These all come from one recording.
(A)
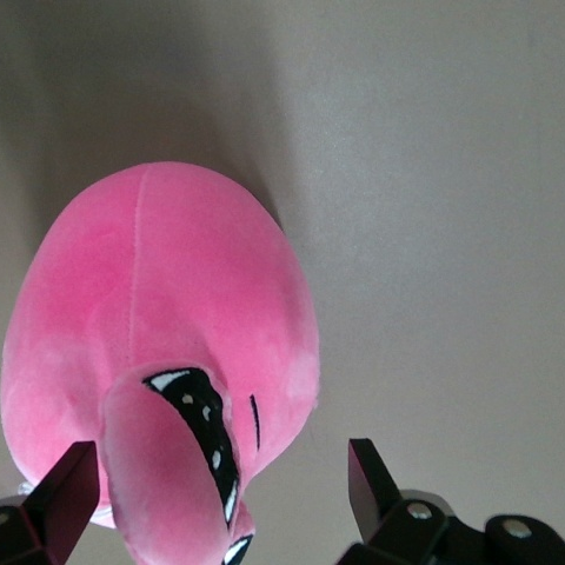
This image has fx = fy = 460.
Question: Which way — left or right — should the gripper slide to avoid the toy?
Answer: right

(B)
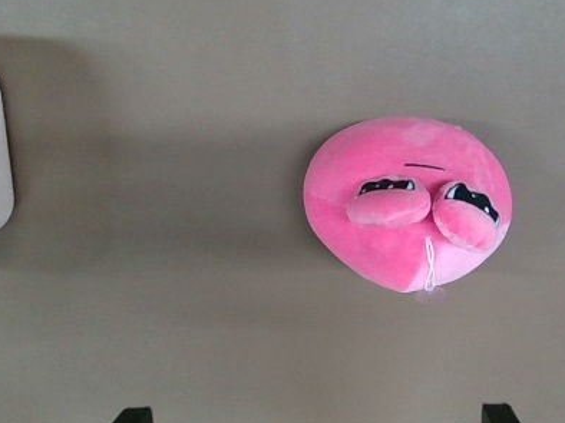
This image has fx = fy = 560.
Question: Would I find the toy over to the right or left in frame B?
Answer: right

